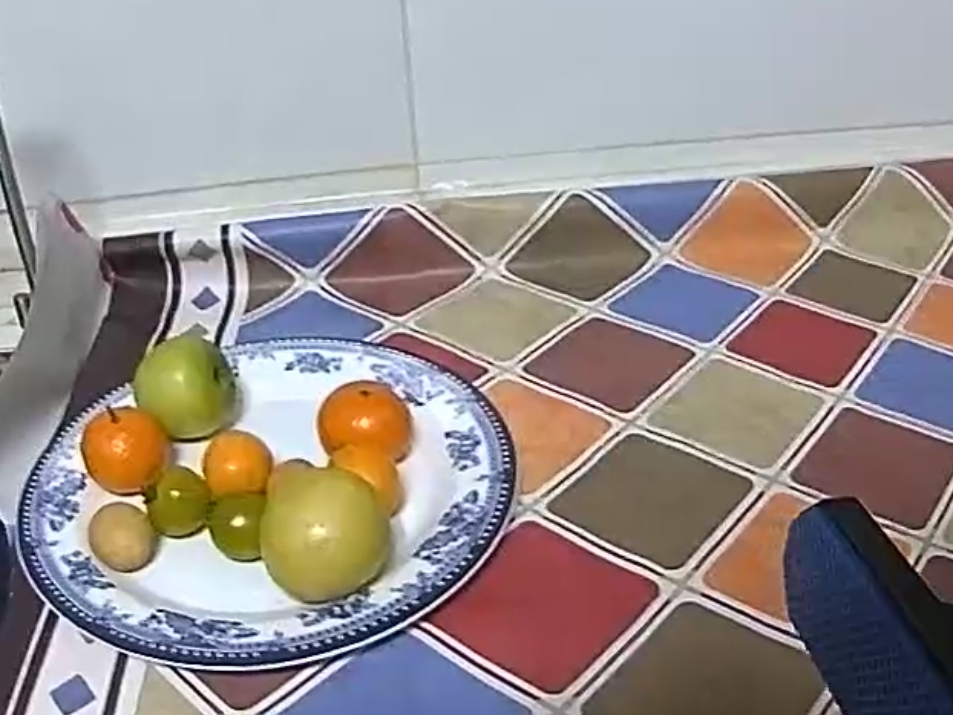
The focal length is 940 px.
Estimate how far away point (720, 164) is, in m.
0.581
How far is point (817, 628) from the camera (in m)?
0.096
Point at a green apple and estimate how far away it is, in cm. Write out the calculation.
Location: (181, 381)
Edge pixels: (144, 411), (228, 364)
Size in pixels = sqrt((228 - 144)^2 + (411 - 364)^2) = 96 px
Physical size: about 4.6 cm
Distance = focal length * physical size / size in pixels = 940 * 4.6 / 96 = 45.0 cm
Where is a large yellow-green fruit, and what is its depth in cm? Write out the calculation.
Location: (327, 533)
Edge pixels: (326, 467), (326, 602)
Size in pixels = 602 - 467 = 135 px
Physical size: about 5.1 cm
Distance = focal length * physical size / size in pixels = 940 * 5.1 / 135 = 35.5 cm
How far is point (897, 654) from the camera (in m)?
0.077
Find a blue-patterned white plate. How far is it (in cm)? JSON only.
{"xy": [198, 610], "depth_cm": 33.8}
